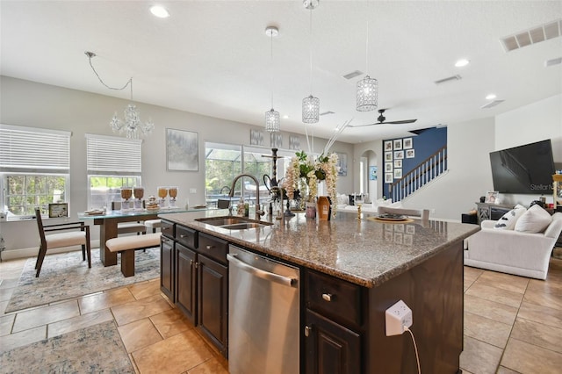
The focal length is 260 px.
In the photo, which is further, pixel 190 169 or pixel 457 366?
pixel 190 169

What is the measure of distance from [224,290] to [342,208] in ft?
13.7

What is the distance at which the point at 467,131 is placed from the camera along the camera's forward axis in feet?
22.4

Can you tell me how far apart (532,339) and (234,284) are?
2.37 m

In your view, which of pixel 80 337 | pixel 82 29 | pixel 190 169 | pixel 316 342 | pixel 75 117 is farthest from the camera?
pixel 190 169

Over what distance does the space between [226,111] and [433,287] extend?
17.7 feet

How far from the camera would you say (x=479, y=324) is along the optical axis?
2.22 meters

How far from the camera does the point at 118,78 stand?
4.01 metres

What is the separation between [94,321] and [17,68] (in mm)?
3886

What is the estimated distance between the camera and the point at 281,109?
5.60 metres

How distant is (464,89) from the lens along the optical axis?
14.8 ft

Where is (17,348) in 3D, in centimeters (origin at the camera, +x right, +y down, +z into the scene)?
(-191, 118, 187)

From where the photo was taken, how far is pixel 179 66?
3584mm

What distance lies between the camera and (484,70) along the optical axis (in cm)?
372

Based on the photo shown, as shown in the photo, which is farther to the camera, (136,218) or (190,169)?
(190,169)

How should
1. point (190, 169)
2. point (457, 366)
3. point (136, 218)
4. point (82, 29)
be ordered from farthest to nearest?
1. point (190, 169)
2. point (136, 218)
3. point (82, 29)
4. point (457, 366)

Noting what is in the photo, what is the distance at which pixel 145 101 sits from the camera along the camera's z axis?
516 cm

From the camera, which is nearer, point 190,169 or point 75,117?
point 75,117

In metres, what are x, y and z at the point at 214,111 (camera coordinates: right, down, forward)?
(-1.52, -1.72, 5.90)

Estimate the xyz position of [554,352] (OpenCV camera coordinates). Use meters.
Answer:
(1.96, 1.19, 1.85)

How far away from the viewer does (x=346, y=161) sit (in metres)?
10.0

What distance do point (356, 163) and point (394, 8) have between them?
831cm

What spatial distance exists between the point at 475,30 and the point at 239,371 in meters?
3.79
